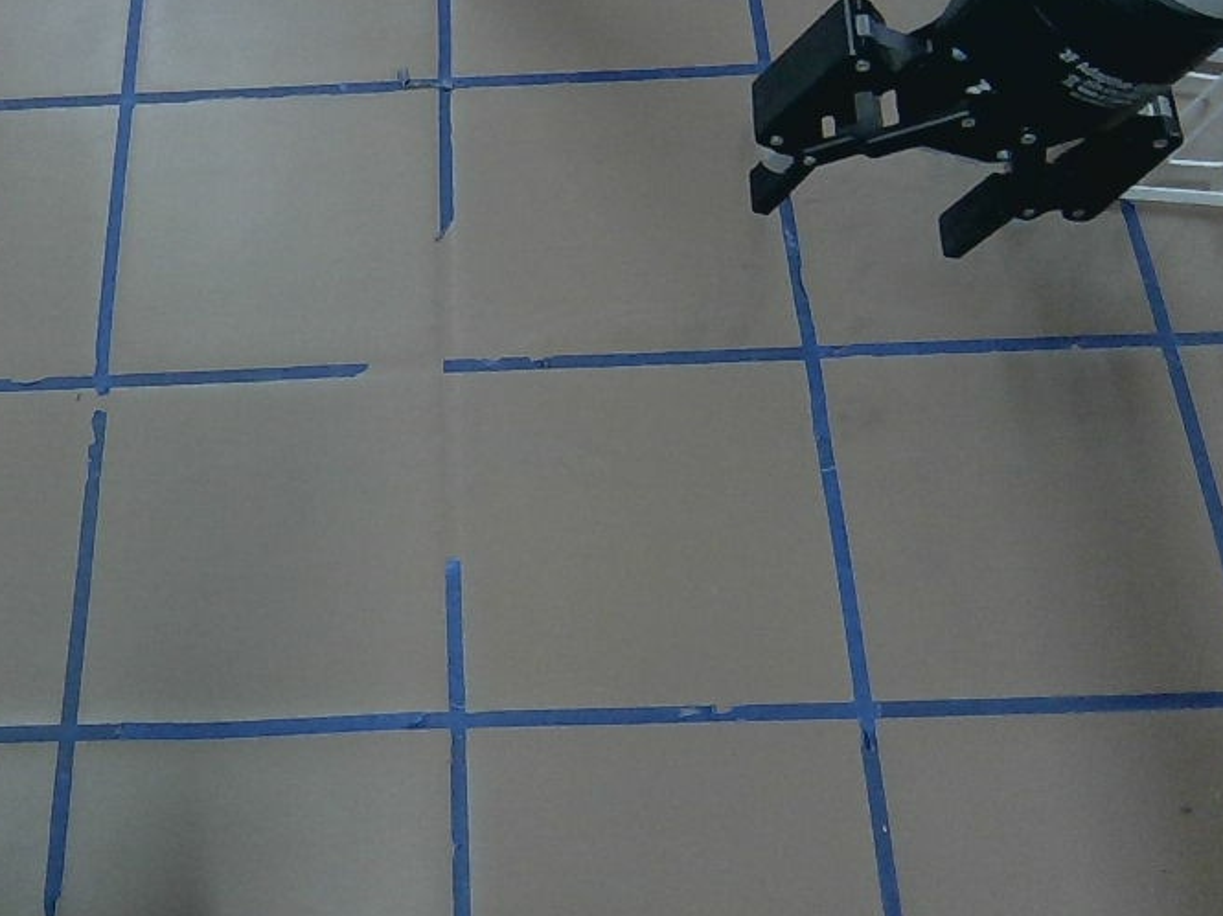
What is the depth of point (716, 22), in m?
0.989
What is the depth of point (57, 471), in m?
0.868
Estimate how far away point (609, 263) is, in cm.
91.0
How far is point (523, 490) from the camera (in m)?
0.842
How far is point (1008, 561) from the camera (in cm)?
80.4
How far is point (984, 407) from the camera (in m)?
0.848
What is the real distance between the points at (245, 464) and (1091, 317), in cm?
58.1
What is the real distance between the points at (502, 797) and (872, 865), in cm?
21.5
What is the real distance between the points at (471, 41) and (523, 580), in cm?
43.0
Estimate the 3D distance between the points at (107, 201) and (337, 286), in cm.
19.1
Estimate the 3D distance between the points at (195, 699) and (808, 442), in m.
0.429
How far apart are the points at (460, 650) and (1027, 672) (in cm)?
34.3
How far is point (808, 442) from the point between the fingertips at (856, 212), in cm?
32.8
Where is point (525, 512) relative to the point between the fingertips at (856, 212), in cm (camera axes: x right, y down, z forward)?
-11.8, 15.6, 28.9
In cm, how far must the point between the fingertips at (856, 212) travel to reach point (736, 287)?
35.0
